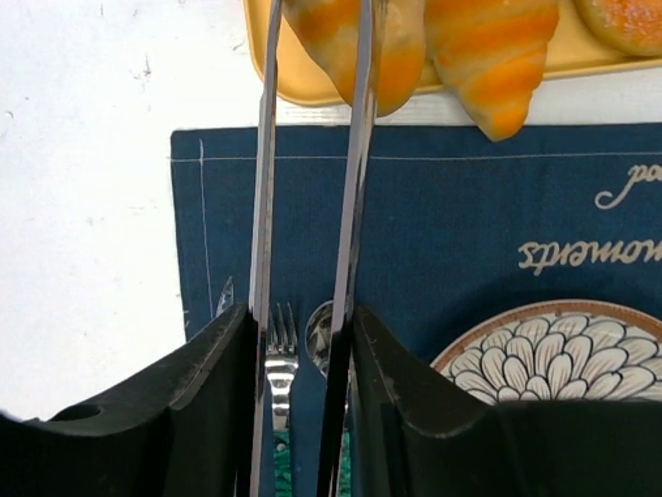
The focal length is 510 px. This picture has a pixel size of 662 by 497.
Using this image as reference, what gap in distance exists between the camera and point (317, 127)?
0.313 m

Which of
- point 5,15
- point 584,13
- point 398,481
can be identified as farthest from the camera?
point 5,15

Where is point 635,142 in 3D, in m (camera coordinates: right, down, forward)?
(0.182, -0.063, 0.307)

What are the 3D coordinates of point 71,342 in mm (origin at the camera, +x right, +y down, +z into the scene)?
(-184, 66, 353)

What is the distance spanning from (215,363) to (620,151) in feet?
0.975

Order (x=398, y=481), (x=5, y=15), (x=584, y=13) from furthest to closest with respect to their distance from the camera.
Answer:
1. (x=5, y=15)
2. (x=584, y=13)
3. (x=398, y=481)

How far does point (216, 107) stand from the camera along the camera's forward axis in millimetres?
315

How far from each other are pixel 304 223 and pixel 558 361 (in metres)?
0.187

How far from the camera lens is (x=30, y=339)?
1.162 ft

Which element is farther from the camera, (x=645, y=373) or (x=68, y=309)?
(x=68, y=309)

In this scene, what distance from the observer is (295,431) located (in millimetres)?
355

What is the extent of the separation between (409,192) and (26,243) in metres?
0.259

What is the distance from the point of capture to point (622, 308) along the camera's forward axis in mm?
292

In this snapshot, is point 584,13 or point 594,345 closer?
point 584,13

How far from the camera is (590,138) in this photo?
0.307m

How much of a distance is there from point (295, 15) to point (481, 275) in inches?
7.84

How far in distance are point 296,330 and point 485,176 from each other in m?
0.155

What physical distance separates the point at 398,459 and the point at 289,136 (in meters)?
0.271

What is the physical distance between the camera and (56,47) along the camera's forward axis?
1.023 feet

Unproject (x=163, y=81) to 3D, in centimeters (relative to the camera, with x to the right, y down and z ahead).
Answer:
(-10.4, -10.3, 31.3)

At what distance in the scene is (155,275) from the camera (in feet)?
1.114

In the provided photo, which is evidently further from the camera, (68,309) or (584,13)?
(68,309)

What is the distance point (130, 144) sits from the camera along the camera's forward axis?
1.057ft
